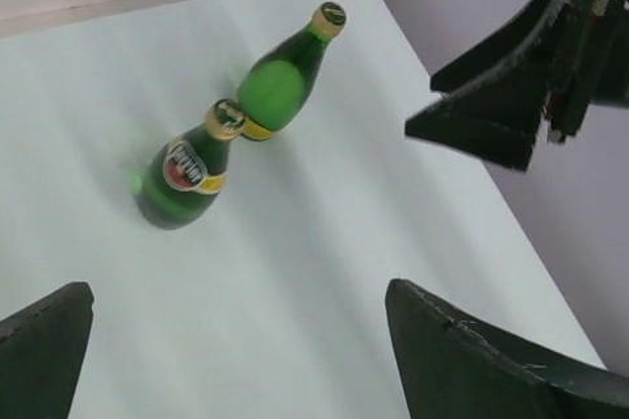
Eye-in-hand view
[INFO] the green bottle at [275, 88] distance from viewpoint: 50.5 cm
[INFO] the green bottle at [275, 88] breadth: 5.4 cm
